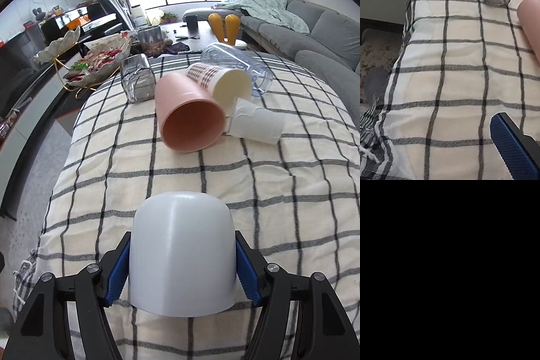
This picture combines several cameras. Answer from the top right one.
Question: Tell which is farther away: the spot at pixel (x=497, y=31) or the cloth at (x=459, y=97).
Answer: spot at pixel (x=497, y=31)

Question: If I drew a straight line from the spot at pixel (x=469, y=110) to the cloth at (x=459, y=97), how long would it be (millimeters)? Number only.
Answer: 20

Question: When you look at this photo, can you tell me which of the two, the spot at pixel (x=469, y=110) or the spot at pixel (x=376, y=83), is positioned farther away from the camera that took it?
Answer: spot at pixel (x=376, y=83)

